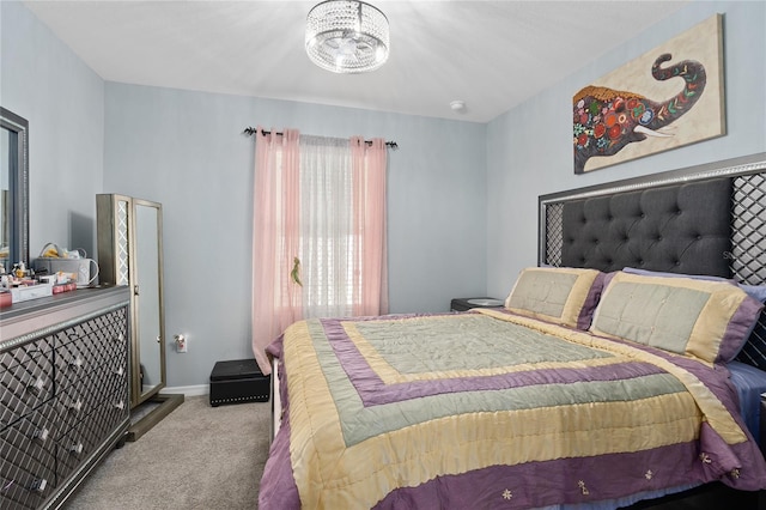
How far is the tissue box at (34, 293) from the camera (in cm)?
166.4
